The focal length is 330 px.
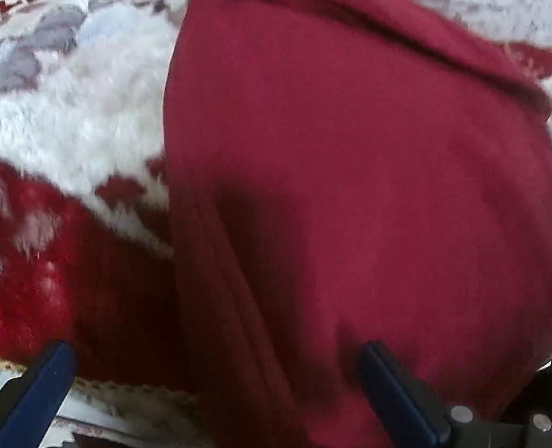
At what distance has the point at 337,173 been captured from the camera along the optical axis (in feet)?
0.516

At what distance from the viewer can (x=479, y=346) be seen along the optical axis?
0.142m

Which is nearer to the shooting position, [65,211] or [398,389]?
[398,389]

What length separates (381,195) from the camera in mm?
160

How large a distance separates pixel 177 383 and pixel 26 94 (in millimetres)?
164

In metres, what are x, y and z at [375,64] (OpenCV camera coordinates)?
(0.075, -0.113, 0.212)

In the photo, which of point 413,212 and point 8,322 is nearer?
point 8,322

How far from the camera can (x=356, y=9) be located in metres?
0.231

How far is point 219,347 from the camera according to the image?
111 mm

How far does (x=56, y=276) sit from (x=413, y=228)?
6.42 inches

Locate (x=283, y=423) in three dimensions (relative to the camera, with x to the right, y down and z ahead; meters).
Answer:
(0.005, 0.070, 0.103)

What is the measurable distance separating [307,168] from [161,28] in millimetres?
142

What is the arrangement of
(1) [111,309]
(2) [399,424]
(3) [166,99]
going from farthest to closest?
(3) [166,99]
(1) [111,309]
(2) [399,424]

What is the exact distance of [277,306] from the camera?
0.402 ft

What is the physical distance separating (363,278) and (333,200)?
3.7 cm

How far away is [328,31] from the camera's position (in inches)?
8.58

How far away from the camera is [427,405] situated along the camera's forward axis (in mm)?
75

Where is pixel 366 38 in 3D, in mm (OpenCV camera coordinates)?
(78, -148, 231)

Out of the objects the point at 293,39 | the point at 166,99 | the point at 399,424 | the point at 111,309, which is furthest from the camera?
the point at 293,39

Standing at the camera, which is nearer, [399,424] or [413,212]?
[399,424]

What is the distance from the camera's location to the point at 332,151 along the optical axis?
0.532 ft

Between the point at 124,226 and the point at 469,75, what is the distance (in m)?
0.330

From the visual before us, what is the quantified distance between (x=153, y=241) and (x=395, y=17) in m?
0.267
